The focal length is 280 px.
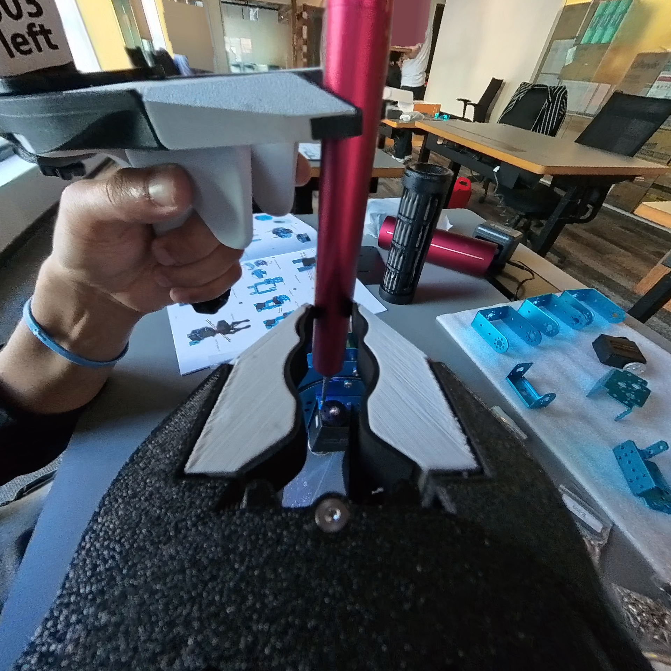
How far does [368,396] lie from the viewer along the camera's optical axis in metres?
0.082

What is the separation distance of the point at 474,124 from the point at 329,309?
2.623 meters

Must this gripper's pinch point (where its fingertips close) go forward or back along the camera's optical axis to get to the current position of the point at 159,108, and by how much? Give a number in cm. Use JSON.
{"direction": "back", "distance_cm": 6.7}

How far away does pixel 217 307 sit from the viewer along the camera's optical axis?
0.206 meters

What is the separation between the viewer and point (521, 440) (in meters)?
0.284

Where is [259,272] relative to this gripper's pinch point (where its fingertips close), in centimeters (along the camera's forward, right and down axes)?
(31.0, -12.4, -8.8)

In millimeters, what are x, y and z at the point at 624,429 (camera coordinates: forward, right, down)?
(297, 306, 99)

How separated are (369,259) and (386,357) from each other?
0.459 metres

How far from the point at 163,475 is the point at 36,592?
24.3 cm

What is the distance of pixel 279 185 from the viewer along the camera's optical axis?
0.469 feet

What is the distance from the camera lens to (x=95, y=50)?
3.093 metres

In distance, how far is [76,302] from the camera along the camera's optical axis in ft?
0.634

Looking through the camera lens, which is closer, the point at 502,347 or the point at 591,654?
the point at 591,654

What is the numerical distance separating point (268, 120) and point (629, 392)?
1.373 feet

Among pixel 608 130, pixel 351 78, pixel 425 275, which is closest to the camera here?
pixel 351 78

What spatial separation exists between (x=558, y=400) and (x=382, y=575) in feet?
1.215

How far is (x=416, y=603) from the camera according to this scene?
0.041 m

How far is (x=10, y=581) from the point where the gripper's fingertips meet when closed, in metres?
0.458

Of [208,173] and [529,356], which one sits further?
[529,356]

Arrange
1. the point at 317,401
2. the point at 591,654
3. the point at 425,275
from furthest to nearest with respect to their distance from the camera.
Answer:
the point at 425,275 → the point at 317,401 → the point at 591,654

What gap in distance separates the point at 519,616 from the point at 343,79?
0.127m

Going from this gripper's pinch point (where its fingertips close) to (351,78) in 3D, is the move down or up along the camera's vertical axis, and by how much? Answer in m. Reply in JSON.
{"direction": "up", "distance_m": 0.061}

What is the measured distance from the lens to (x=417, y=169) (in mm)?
332

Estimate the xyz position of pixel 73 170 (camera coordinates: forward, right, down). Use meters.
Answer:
(0.164, -0.152, -0.096)

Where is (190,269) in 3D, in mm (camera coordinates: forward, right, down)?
(164, -85, -39)

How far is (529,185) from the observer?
1397mm
